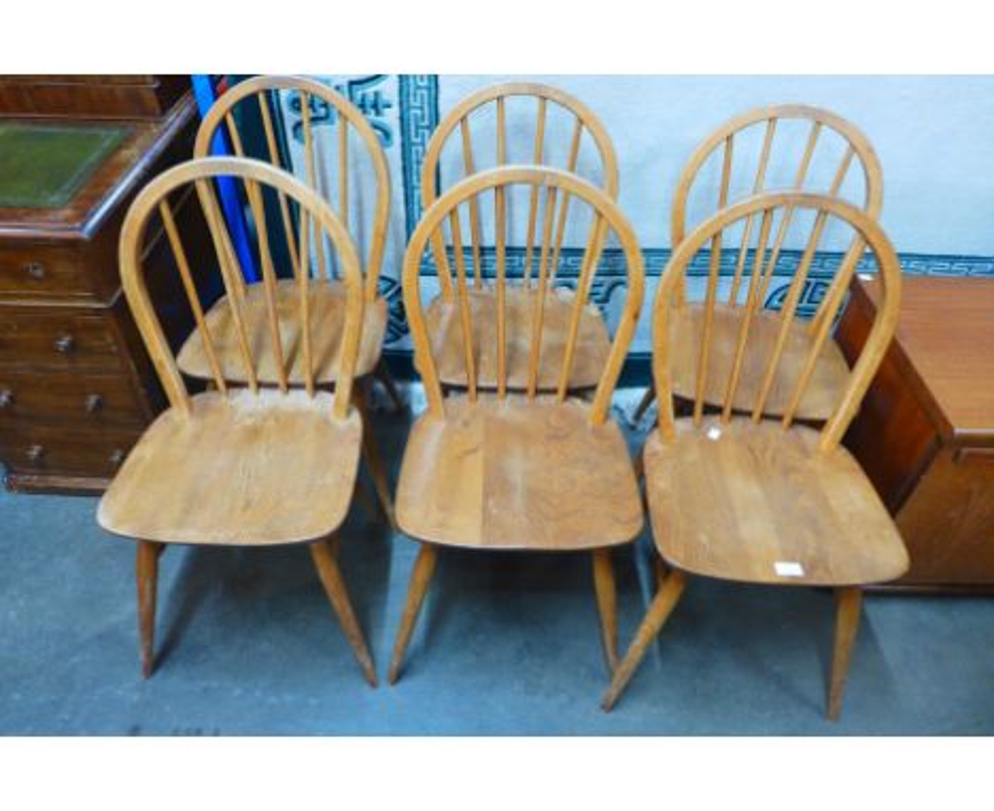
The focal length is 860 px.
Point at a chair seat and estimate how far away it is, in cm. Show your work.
Location: (238, 472)
Edges: (100, 502), (357, 449)
Apparent size = √((357 − 100)² + (502 − 449)²) = 262 px
Actual size ≈ 42.3 cm
Depth = focal length × actual size ÷ apparent size = 860 × 42.3 ÷ 262 = 138.8 cm
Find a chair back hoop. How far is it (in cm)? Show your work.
Location: (226, 262)
Edges: (147, 185), (351, 385)
Apparent size = √((351 − 147)² + (385 − 185)²) = 286 px
Actual size ≈ 44.6 cm
Depth = focal length × actual size ÷ apparent size = 860 × 44.6 ÷ 286 = 134.1 cm
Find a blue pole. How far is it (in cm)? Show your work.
Location: (226, 183)
Edges: (200, 75), (251, 281)
Apparent size = √((251 − 200)² + (281 − 75)²) = 212 px
Actual size ≈ 42.3 cm
Depth = focal length × actual size ÷ apparent size = 860 × 42.3 ÷ 212 = 171.6 cm
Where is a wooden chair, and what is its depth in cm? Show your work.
Location: (757, 455)
Edges: (782, 196), (829, 714)
Apparent size = √((829 − 782)² + (714 − 196)²) = 520 px
Actual size ≈ 82.6 cm
Depth = focal length × actual size ÷ apparent size = 860 × 82.6 ÷ 520 = 136.6 cm
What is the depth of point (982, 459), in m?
1.436
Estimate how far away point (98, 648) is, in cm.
159.2
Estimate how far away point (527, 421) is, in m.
1.483
